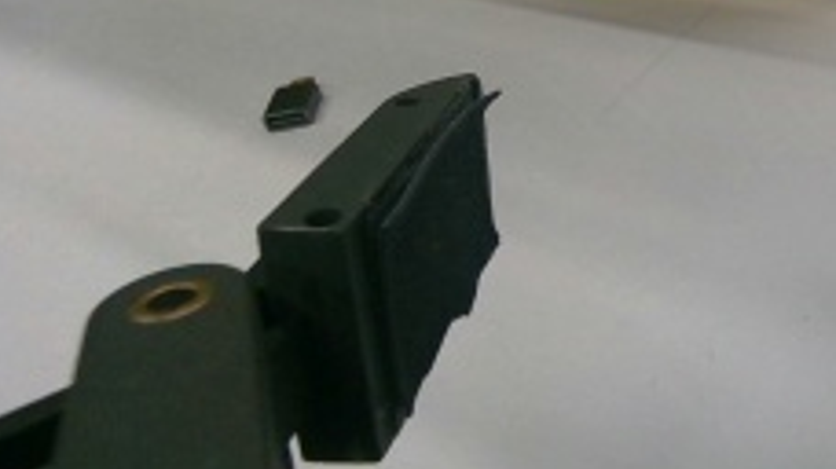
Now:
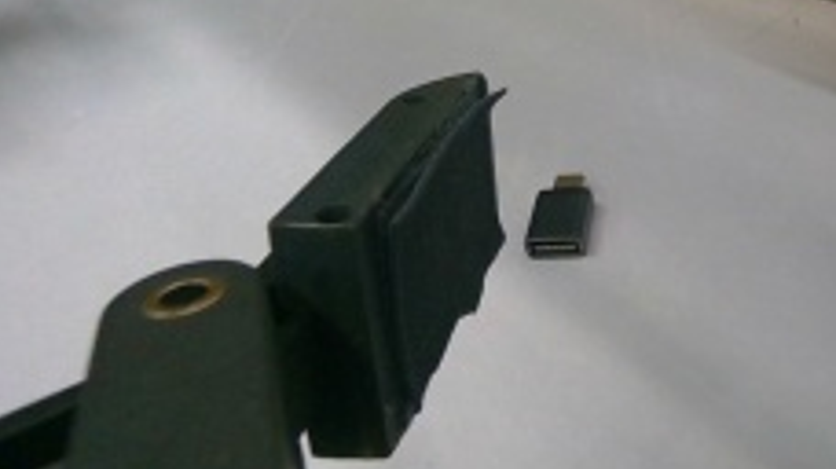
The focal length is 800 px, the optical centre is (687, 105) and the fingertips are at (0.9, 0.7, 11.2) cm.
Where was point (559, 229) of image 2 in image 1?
[290, 108]
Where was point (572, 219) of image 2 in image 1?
[302, 103]
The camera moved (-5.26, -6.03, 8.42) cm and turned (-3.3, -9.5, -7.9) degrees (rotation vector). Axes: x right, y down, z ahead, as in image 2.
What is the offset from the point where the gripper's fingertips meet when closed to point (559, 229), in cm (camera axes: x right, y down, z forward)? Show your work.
In image 1: (290, 108)
Lens distortion: small
With the camera's turn undone = (290, 108) rotated by (3.3, 9.5, 7.9) degrees = (449, 21)
Shift in y = 21 - 229 = -208 px
Pixels from centre = 21 - 105 = -84 px
Depth = (focal length × move down - pixels from centre × move ahead) / shift = (800 × (-6.03) - (-84) × 8.42) / (-208) = (-4824 - (-707.28)) / (-208) = -4116.72 / (-208) = 19.8 cm
Right of the camera = (x - centre x) × depth / focal length = (559 - 687) × 19.8 / 800 = -3.2 cm
Down from the camera = (y - centre y) × depth / focal length = (229 - 105) × 19.8 / 800 = 3.1 cm
Offset = (right, down, depth) - fingertips = (-3.2, 3.1, 19.8) - (0.9, 0.7, 11.2) = (-4.1, 2.4, 8.6) cm
Is that point where the fingertips would close? no
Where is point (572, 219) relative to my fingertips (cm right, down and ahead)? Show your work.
In image 1: (302, 103)
Lens distortion: small
With the camera's turn undone = (302, 103) rotated by (3.3, 9.5, 7.9) degrees = (460, 17)
Shift in y = 17 - 219 = -202 px
Pixels from centre = 17 - 105 = -88 px
Depth = (focal length × move down - pixels from centre × move ahead) / shift = (800 × (-6.03) - (-88) × 8.42) / (-202) = (-4824 - (-740.96)) / (-202) = -4083.04 / (-202) = 20.2 cm
Right of the camera = (x - centre x) × depth / focal length = (572 - 687) × 20.2 / 800 = -2.9 cm
Down from the camera = (y - centre y) × depth / focal length = (219 - 105) × 20.2 / 800 = 2.9 cm
Offset = (right, down, depth) - fingertips = (-2.9, 2.9, 20.2) - (0.9, 0.7, 11.2) = (-3.8, 2.2, 9.0) cm
Is that point where the fingertips would close? no
